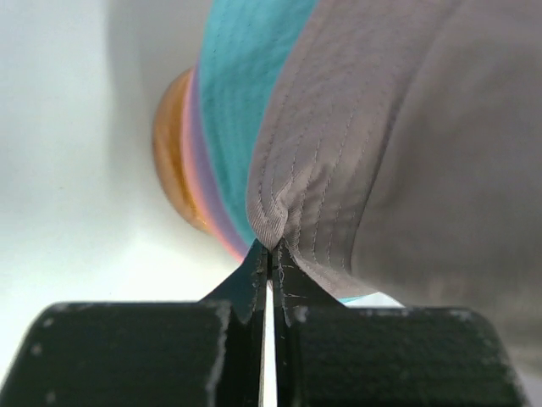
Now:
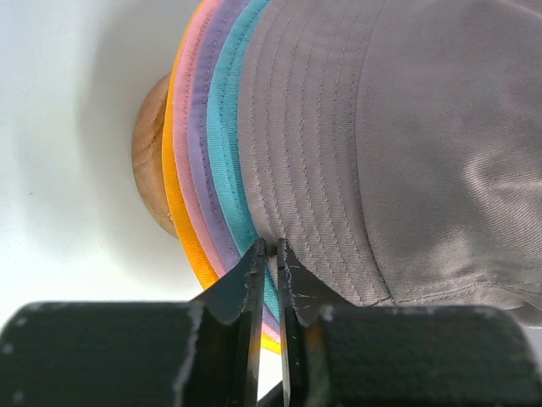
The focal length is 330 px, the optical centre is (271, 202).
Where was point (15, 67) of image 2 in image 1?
[46, 73]
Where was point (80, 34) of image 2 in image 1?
[103, 41]
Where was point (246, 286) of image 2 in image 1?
on the gripper
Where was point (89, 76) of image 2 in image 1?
[112, 79]
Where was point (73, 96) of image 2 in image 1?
[98, 97]
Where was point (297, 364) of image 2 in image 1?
on the gripper
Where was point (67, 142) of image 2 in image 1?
[93, 141]
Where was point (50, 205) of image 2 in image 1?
[79, 199]
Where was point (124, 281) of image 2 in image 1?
[151, 275]
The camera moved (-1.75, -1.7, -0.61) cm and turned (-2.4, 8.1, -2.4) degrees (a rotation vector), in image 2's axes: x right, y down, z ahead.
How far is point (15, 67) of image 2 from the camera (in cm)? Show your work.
In image 1: (46, 73)
Lens distortion: small
Without the rotation = (46, 73) rotated by (2.4, -8.1, 2.4) degrees = (-29, 28)
Shift in x = -29 - 15 = -44 px
Pixels from centre = -29 - 271 = -300 px
Depth = (focal length × move right - pixels from centre × move ahead) / shift = (330 × (-1.75) - (-300) × (-0.61)) / (-44) = (-577.5 - 183) / (-44) = -760.5 / (-44) = 17.3 cm
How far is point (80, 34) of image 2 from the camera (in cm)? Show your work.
In image 1: (103, 41)
Lens distortion: small
Without the rotation = (103, 41) rotated by (2.4, -8.1, 2.4) degrees = (43, -1)
Shift in x = 43 - 80 = -37 px
Pixels from centre = 43 - 271 = -228 px
Depth = (focal length × move right - pixels from centre × move ahead) / shift = (330 × (-1.75) - (-228) × (-0.61)) / (-37) = (-577.5 - 139.08) / (-37) = -716.58 / (-37) = 19.4 cm
